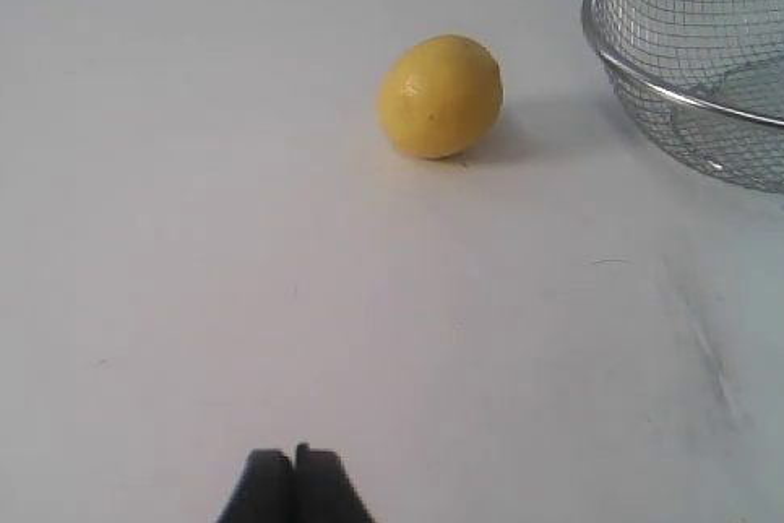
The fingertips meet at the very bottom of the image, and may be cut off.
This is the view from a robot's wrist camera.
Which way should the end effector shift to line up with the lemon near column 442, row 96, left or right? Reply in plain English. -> To line up with the lemon near column 442, row 96, the gripper must shift right.
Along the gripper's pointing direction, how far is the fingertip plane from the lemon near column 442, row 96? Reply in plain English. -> Measured along the approach axis, the fingertips are short of the lemon near column 442, row 96 by 28.1 cm.
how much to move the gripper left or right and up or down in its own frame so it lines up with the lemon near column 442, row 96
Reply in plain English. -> In the tool frame, pointing the fingers straight at the lemon near column 442, row 96 calls for a shift of 7.3 cm to the right and 2.8 cm up.
